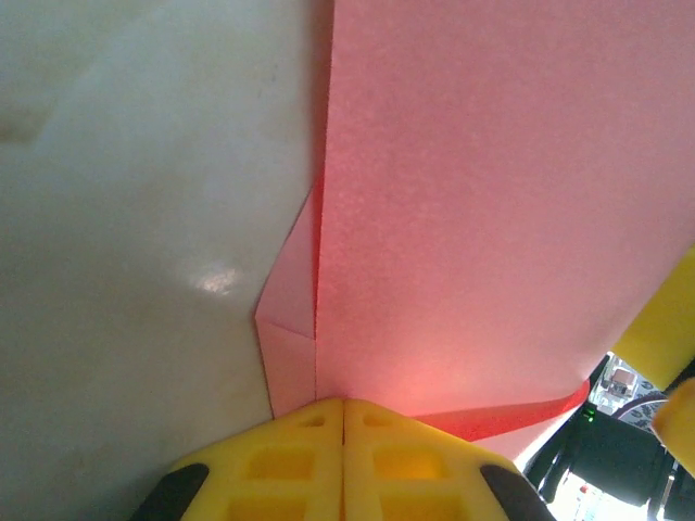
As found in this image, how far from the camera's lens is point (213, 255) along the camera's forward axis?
6.0cm

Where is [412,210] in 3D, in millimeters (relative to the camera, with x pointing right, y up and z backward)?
(13, 10, -79)

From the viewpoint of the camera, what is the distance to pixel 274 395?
7.8 centimetres

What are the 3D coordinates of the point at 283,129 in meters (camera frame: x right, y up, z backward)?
(-0.008, 0.020, -0.063)

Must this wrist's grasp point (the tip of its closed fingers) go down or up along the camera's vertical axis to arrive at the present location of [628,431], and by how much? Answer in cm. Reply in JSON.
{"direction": "down", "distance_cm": 10.8}

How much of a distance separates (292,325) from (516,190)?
54mm

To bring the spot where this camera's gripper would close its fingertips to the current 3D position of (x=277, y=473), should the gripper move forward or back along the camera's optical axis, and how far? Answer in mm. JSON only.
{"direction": "back", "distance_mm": 22}

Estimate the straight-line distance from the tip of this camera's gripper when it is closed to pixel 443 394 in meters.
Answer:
0.03

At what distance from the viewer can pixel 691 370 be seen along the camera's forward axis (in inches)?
5.50

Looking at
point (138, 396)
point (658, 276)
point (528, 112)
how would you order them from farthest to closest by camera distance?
point (658, 276), point (528, 112), point (138, 396)

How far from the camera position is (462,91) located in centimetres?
7.1

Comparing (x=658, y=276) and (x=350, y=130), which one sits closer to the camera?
(x=350, y=130)

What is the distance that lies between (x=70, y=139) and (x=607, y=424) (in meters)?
0.44

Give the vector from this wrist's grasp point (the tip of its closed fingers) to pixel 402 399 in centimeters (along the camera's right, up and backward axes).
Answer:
(1.4, 0.2, -0.9)

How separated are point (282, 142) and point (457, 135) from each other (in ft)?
0.10

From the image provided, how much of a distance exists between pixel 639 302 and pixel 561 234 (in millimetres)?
53

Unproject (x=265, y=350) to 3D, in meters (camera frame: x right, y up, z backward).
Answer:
(-0.013, -0.015, -0.073)

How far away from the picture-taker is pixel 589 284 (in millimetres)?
116

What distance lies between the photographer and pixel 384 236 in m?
0.08

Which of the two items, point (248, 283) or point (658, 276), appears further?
point (658, 276)

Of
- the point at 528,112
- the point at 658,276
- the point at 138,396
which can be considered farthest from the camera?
the point at 658,276

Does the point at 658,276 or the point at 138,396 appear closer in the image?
the point at 138,396

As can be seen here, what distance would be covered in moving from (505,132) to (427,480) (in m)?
0.06

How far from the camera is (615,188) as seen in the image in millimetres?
101

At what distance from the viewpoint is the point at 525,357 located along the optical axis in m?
0.12

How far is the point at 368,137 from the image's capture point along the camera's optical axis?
6.9 cm

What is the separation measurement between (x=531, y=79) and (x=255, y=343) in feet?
0.22
